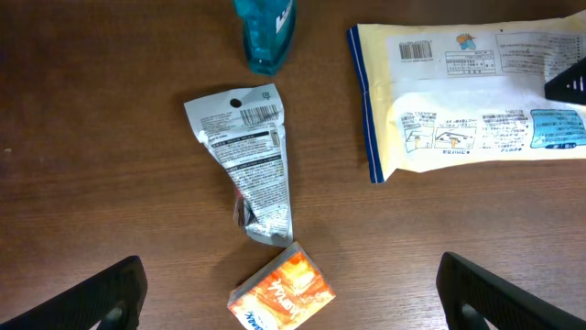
In the left-right direction, the packet at 459,110 is displaced from the claw by 135 millimetres to the right.
The remaining forward travel before the fingers are even with the packet at 459,110 is 165 millimetres.
